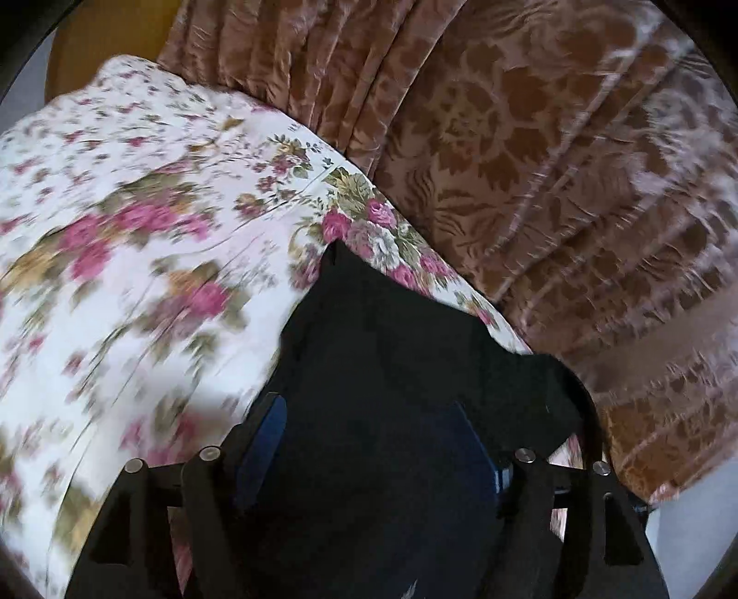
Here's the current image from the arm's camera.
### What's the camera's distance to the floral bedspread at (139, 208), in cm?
I'd say 19 cm.

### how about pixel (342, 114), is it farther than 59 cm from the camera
no

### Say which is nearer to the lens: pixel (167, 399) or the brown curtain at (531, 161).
The closer one is pixel (167, 399).

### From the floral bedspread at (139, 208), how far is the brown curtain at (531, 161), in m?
Estimated: 0.42 m.

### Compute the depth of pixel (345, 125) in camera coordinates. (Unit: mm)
I'd estimate 330 mm.

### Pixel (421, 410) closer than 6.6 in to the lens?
no

